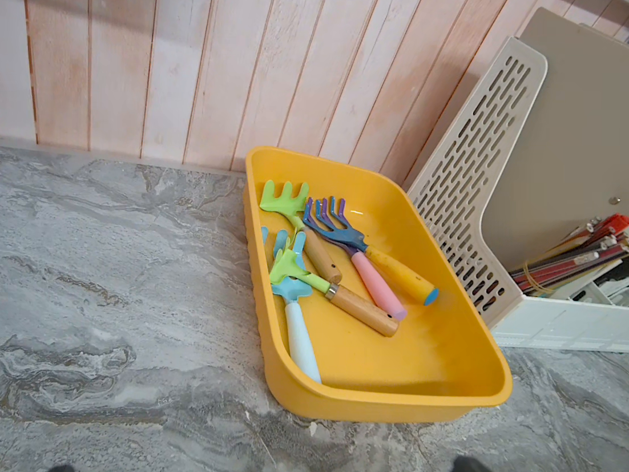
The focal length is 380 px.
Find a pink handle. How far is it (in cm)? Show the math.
Position in the image: (381, 292)
Endpoints: (352, 255), (400, 320)
Size in the image = √((400 - 352)² + (320 - 255)²) = 81 px
Actual size ≈ 9.9 cm
Depth = focal length × actual size / size in the image = 380 × 9.9 / 81 = 46.4 cm
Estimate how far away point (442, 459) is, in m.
0.359
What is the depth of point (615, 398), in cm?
49.4
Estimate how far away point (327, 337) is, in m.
0.415
